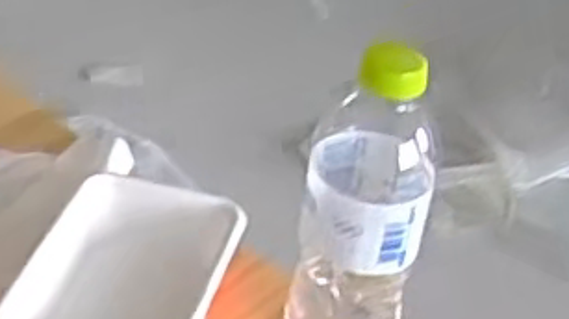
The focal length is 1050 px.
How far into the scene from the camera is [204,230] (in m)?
0.686

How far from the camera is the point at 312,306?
0.577m

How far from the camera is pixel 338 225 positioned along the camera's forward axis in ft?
1.717

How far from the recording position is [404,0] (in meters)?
2.242

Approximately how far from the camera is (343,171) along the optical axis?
57.7cm

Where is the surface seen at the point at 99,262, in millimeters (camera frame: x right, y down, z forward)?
(-124, 69, 690)

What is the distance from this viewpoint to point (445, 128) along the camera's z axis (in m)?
1.569

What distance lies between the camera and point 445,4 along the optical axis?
2180 mm

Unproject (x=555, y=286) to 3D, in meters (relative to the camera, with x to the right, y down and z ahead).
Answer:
(0.371, 0.175, 1.468)

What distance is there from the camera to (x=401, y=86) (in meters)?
0.493

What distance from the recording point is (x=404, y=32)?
226.5 cm
